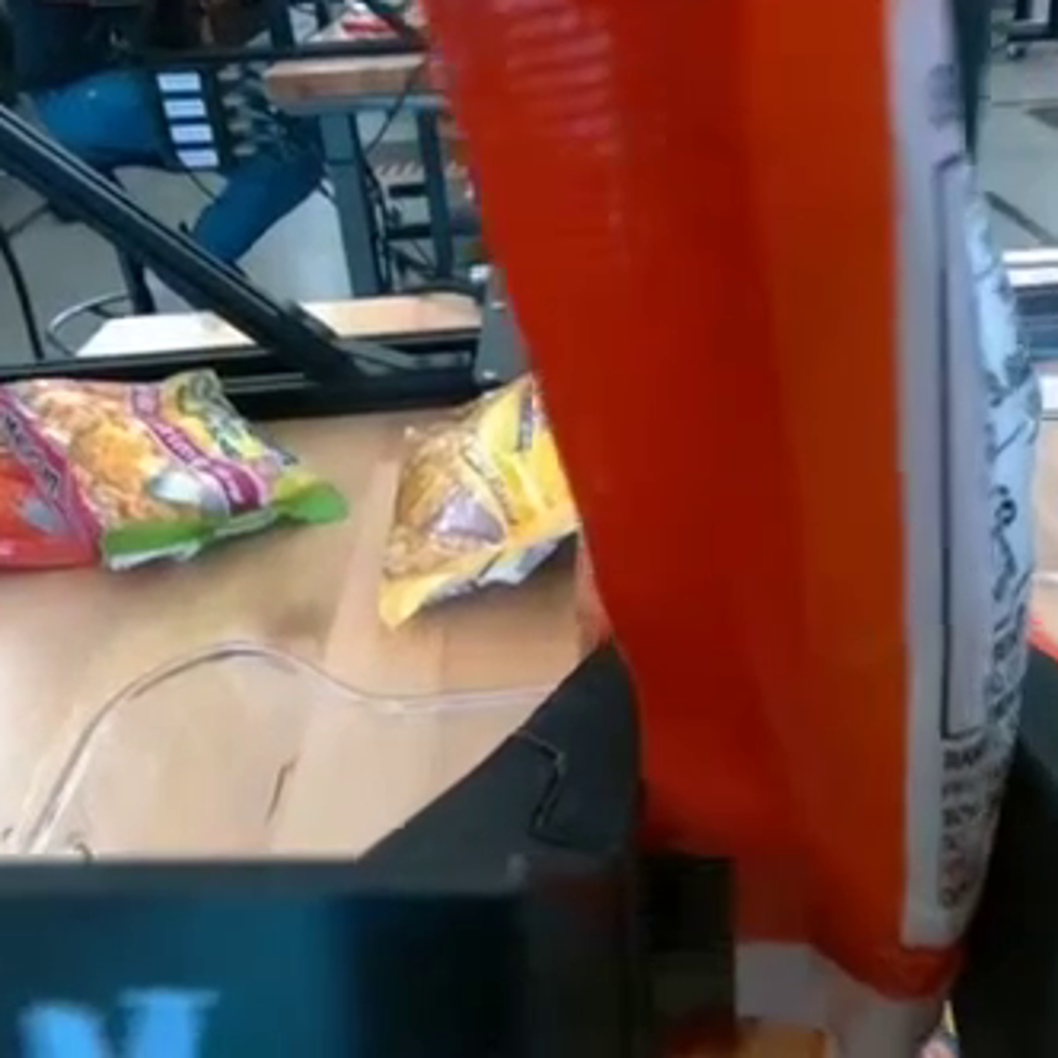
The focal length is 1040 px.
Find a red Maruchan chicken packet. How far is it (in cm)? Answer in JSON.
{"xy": [699, 52], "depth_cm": 5.1}
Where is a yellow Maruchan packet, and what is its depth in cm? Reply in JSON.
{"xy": [485, 505], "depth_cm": 41.7}
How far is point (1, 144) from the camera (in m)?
0.514
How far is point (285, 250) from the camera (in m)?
2.120
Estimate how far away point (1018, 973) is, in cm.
6.8
